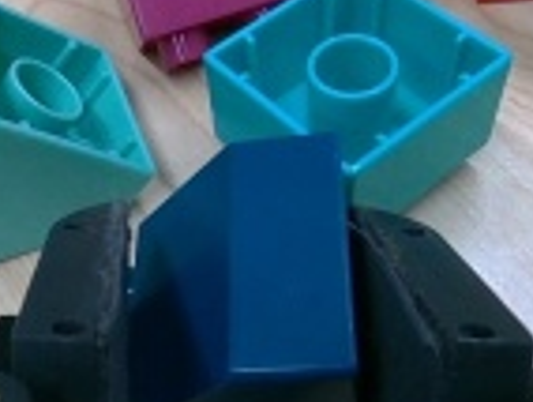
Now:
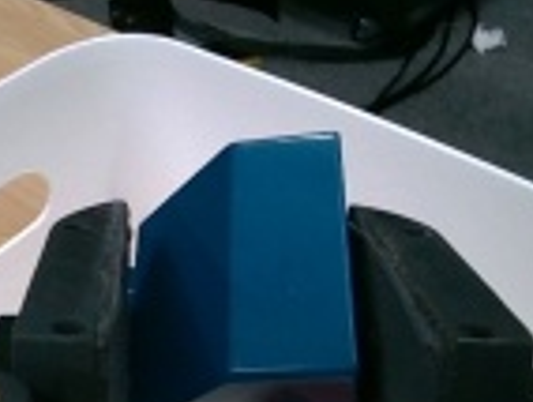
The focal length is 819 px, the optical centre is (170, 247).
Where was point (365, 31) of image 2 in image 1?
out of view
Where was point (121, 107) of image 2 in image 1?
out of view
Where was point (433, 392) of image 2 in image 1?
on the gripper
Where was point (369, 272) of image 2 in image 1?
on the gripper
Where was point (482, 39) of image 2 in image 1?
out of view
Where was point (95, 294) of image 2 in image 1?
on the gripper
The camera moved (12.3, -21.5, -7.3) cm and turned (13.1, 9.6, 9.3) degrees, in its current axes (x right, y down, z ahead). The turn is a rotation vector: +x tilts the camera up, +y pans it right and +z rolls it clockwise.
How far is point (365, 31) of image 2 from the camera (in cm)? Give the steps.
In image 1: out of view, so can't triangulate
Estimated depth: about 160.2 cm
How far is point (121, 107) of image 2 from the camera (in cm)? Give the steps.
In image 1: out of view, so can't triangulate
Estimated depth: about 30.2 cm
